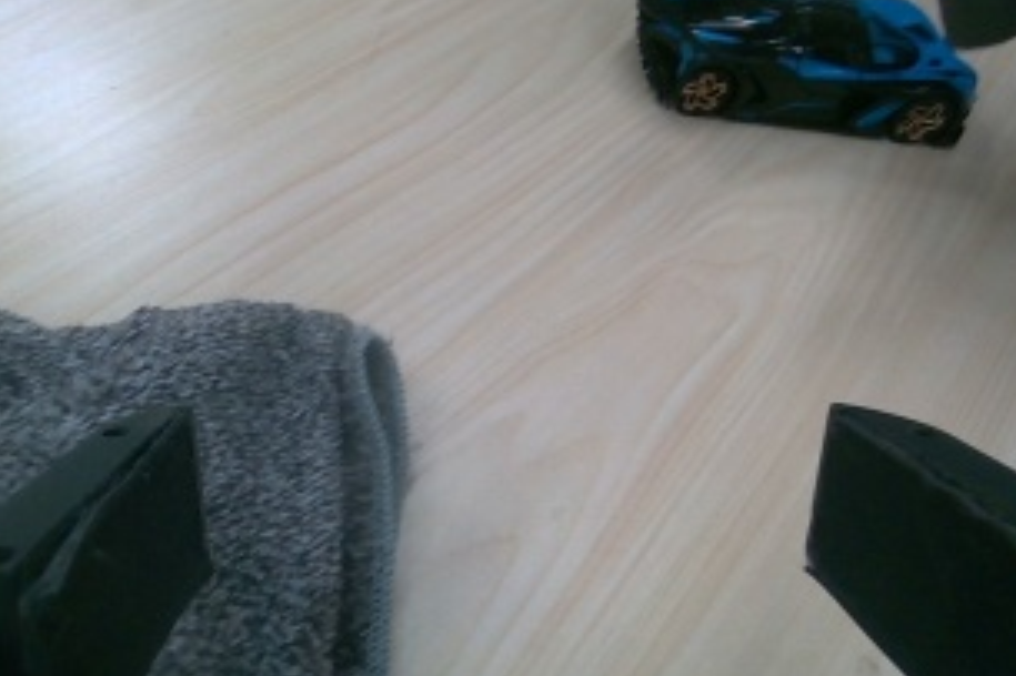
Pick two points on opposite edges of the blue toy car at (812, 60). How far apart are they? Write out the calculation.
Physical size ≈ 12.9 cm
Opposite edges: (642, 41), (973, 78)
Size in the image = √((973 − 642)² + (78 − 41)²) = 333 px
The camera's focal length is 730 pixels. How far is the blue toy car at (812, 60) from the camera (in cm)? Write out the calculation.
Distance from the camera = focal length × physical size ÷ size in the image = 730 × 12.9 ÷ 333 = 28.3 cm
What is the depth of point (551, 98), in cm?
28.7
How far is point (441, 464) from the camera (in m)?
0.20
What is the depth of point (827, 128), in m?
0.29
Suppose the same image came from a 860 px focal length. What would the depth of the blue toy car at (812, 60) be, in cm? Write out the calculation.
Distance from the camera = focal length × physical size ÷ size in the image = 860 × 12.9 ÷ 333 = 33.3 cm
